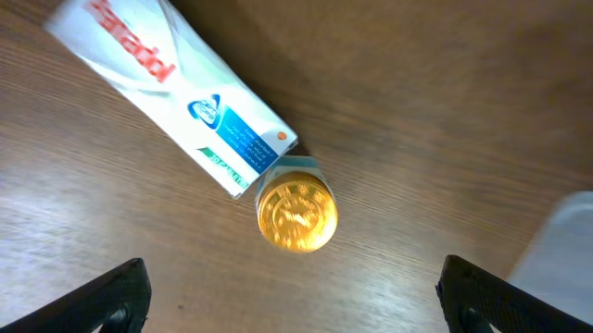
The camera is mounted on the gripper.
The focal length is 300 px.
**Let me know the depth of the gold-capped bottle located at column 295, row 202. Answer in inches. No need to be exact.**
6 in.

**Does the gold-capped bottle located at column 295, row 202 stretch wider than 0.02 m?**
Yes

